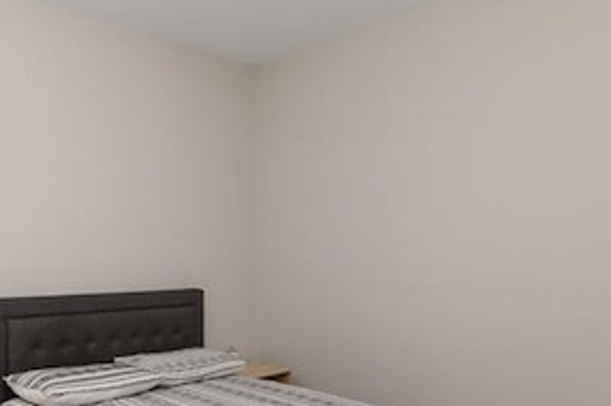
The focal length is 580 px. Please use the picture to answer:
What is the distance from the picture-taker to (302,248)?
4114 millimetres

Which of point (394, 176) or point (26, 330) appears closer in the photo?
point (26, 330)

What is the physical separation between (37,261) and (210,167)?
1.48 meters

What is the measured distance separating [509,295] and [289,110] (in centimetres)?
195

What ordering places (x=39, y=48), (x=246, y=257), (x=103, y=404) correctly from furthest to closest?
(x=246, y=257) → (x=39, y=48) → (x=103, y=404)

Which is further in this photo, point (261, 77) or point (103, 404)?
point (261, 77)

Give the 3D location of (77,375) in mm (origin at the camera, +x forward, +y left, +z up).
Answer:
(2699, 1149, -862)

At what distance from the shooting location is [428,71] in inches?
142

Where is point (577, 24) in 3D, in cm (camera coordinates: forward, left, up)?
(313, -124, 83)

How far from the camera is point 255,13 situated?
3556 mm

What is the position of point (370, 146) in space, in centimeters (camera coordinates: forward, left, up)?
(382, -36, 34)

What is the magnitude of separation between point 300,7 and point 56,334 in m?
2.33

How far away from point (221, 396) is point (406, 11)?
2464 mm

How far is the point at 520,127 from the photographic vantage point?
327cm

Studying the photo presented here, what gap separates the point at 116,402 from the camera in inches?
104

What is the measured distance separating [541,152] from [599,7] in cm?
69

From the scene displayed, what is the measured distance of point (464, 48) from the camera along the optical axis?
3.47m

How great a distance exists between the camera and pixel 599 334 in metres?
2.96

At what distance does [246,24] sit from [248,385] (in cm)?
219

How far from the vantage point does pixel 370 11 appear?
3676 mm

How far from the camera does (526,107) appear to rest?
3.26 m

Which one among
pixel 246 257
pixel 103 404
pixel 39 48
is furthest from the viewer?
pixel 246 257

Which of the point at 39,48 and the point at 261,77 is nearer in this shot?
the point at 39,48
